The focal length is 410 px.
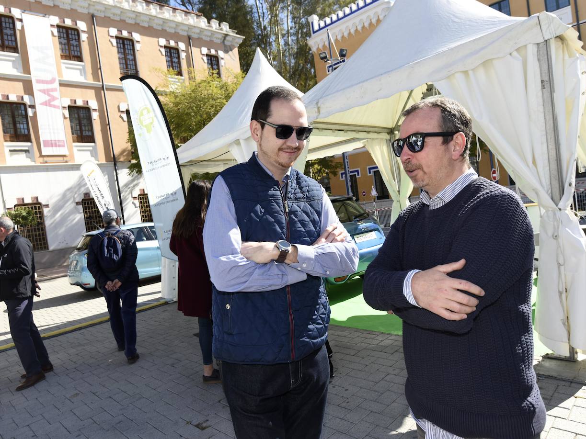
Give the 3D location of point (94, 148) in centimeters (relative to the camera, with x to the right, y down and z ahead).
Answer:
(-908, -324, 1860)

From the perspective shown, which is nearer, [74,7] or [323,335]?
[323,335]

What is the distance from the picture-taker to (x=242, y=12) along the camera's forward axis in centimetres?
2793

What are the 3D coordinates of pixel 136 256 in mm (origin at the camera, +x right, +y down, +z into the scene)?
(-1879, 448, 4882)

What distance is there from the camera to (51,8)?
685 inches

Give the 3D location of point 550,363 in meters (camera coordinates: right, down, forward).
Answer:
(2.22, 1.24, 3.60)

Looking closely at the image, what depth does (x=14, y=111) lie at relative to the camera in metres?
16.6

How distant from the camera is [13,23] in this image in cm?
1656

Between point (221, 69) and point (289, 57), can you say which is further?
point (289, 57)

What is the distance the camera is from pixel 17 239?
443 cm

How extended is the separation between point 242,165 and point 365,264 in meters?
4.88

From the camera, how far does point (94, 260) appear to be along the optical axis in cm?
478

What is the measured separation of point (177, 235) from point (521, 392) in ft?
10.6

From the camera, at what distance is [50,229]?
17101mm

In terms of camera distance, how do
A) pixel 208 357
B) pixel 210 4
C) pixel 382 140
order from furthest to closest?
pixel 210 4 → pixel 382 140 → pixel 208 357

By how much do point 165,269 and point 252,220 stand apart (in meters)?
6.24

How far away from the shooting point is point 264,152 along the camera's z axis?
6.29 ft

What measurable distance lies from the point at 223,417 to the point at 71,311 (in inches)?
256

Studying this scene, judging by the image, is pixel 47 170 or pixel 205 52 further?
pixel 205 52

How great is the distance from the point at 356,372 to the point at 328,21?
83.9 ft

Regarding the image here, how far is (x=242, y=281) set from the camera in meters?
1.71

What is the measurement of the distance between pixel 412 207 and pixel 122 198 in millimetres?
19688

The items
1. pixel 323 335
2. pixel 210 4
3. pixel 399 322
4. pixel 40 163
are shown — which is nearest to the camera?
pixel 323 335
